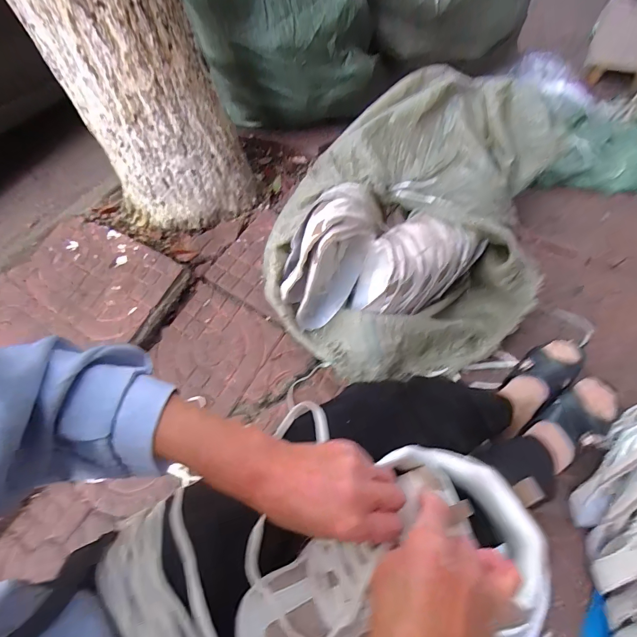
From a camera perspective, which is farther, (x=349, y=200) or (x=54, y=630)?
(x=349, y=200)

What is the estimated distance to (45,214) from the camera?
1.758m

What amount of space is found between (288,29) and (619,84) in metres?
1.384

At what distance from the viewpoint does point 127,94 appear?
0.739 metres

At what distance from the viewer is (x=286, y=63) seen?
1049 mm

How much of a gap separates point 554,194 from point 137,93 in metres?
1.052

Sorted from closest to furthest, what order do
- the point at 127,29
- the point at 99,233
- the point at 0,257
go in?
the point at 127,29, the point at 99,233, the point at 0,257

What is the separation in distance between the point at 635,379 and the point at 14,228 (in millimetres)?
2305

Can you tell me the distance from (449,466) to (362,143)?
2.308 ft

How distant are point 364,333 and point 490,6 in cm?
101.2

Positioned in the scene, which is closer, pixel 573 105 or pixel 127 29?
pixel 127 29

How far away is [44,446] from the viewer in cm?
26.6

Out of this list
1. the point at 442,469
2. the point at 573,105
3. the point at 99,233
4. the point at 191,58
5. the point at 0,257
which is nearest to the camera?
the point at 442,469

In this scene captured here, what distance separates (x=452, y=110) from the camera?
79.7cm

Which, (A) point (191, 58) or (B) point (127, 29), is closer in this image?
(B) point (127, 29)

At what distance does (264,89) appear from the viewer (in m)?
1.072

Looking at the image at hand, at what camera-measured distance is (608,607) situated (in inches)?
20.04

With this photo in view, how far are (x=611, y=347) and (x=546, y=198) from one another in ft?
1.555

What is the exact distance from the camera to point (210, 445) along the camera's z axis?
0.894ft

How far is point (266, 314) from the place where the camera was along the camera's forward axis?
0.845 meters

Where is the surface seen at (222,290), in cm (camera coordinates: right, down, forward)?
(-23.0, -6.6, 88.2)

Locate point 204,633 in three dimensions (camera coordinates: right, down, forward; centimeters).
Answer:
(-9.2, 25.4, 29.6)

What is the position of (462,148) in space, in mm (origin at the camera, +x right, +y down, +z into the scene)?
(327, -386, 835)
